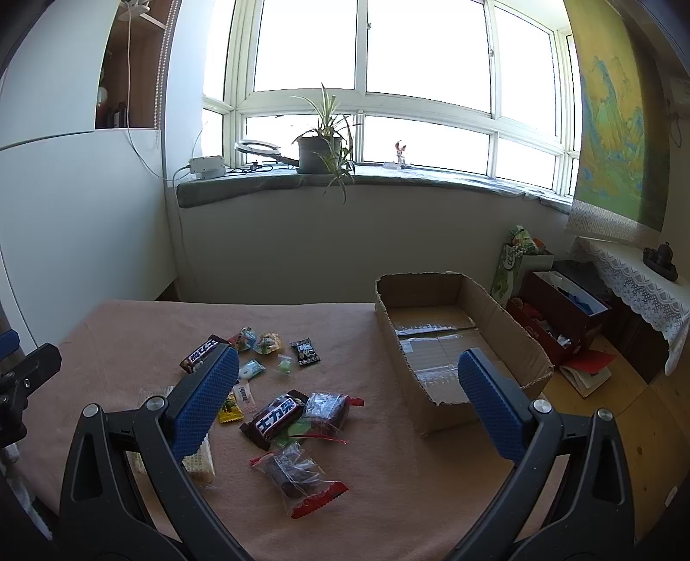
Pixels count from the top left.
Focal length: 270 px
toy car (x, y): not in the image
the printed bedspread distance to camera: no printed bedspread visible
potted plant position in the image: (321, 149)
